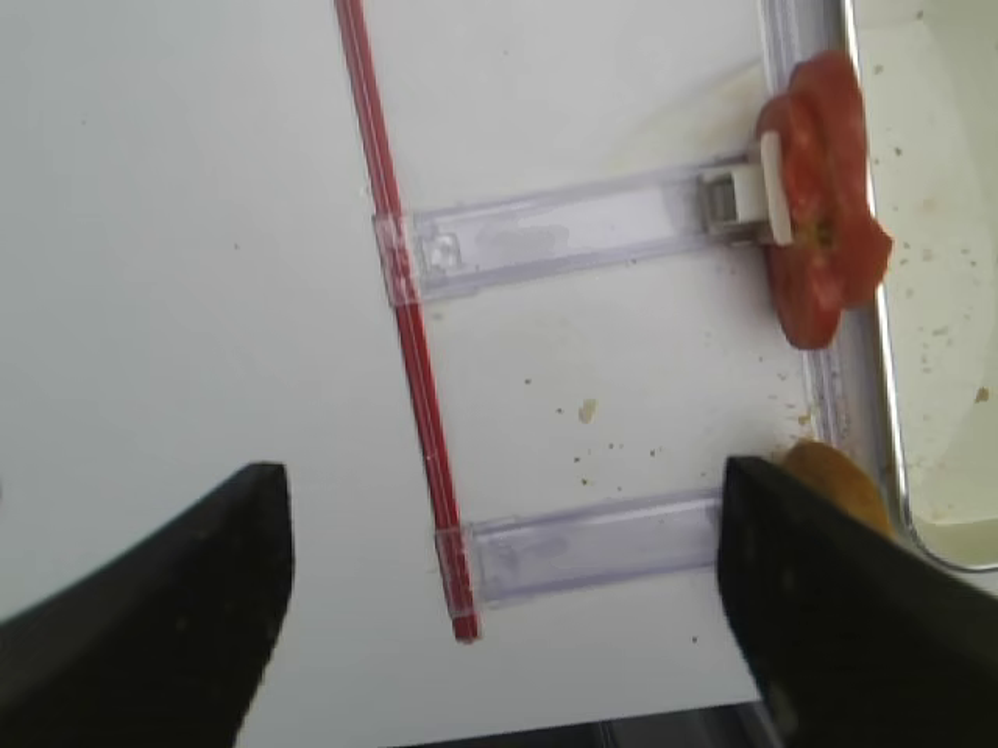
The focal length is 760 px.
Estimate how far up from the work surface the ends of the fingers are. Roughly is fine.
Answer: 8 inches.
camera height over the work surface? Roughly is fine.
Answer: 13 inches.
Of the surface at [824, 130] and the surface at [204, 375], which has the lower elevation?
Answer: The surface at [204, 375].
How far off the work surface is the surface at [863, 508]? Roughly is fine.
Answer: 3 inches.
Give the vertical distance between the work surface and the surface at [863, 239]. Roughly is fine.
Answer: 3 inches.
